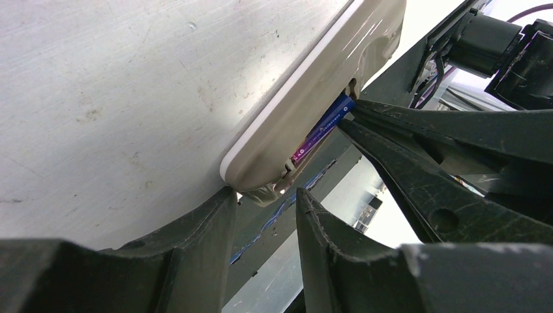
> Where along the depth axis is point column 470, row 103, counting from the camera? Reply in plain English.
From where the picture was taken, point column 470, row 103 is about 67 cm away.
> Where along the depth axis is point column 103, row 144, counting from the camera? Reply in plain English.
From where the picture was taken, point column 103, row 144 is about 8 cm away.
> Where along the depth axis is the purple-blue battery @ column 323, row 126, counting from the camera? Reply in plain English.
From where the picture was taken, the purple-blue battery @ column 323, row 126 is about 14 cm away.
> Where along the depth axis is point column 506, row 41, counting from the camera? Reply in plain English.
From where the picture was taken, point column 506, row 41 is about 31 cm away.
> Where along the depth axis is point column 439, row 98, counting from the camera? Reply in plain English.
From where the picture was taken, point column 439, row 98 is about 68 cm away.
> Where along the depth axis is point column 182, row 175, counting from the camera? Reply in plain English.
From where the picture was taken, point column 182, row 175 is about 12 cm away.
